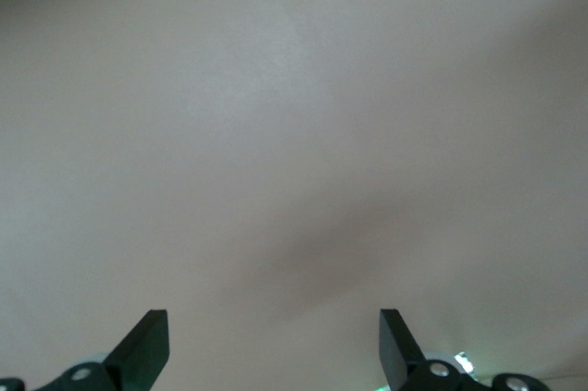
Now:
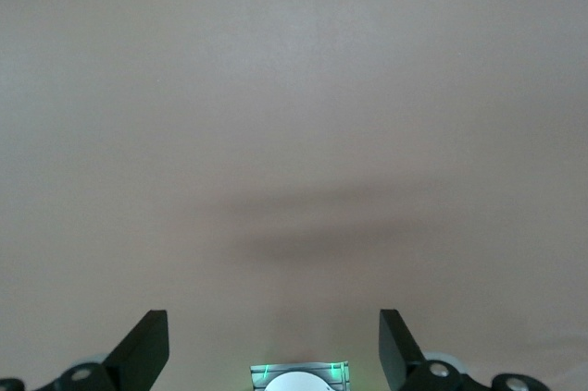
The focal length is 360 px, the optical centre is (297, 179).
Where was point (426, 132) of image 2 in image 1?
[452, 87]
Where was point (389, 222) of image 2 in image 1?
[454, 193]
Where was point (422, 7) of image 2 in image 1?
out of view
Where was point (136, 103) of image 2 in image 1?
[153, 185]
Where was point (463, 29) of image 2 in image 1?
out of view
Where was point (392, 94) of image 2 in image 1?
[401, 65]
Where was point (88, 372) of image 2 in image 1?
on the gripper
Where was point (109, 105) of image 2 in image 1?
[127, 198]
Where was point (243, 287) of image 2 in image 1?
[333, 324]
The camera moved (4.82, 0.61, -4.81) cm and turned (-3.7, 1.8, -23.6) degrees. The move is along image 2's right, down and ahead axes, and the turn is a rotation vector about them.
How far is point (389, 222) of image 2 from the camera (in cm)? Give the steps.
Same point in image 1: (454, 193)
Lens distortion: small
Without the rotation = (454, 193) rotated by (3.7, -1.8, 23.6) degrees = (427, 229)
Disparity in x = 427 − 389 = 38 px
Pixels from centre = 427 − 297 = 130 px
Depth = (focal length × move right − pixels from centre × move ahead) ÷ disparity = (360 × 4.82 − 130 × (-4.81)) ÷ 38 = (1735.2 − (-625.3)) ÷ 38 = 2360.5 ÷ 38 = 62.1 cm
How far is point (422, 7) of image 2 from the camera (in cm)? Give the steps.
Same point in image 1: out of view, so can't triangulate
Estimated depth ≈ 54.3 cm
